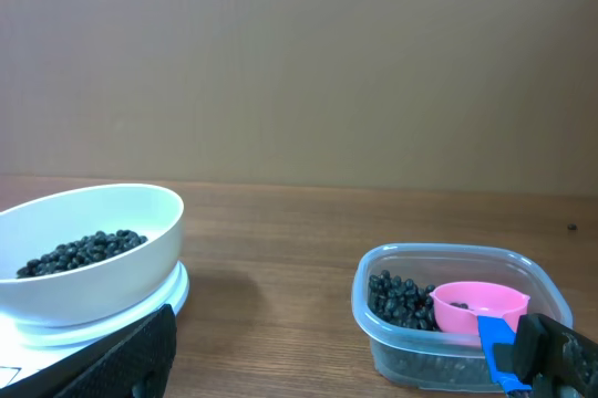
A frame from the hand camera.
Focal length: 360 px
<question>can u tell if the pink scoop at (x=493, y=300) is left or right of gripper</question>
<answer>My answer: right.</answer>
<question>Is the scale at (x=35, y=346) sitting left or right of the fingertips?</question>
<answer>Looks like left.</answer>
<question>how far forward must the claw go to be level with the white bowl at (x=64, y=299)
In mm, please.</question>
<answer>About 130 mm.</answer>
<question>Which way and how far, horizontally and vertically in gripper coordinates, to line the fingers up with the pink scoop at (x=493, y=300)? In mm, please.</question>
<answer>Shift 125 mm right and 143 mm down.</answer>
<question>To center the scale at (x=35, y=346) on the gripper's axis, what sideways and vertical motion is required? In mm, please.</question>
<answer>It's 250 mm left and 153 mm down in the gripper's frame.</answer>
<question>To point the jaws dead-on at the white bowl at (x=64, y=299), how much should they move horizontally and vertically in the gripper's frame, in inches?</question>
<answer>It's 8.2 in left and 4.0 in down.</answer>
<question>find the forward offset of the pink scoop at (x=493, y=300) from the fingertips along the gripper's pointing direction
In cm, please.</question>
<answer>18.0 cm along the approach axis.</answer>
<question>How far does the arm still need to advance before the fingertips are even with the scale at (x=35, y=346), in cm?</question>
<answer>Approx. 13.4 cm.</answer>
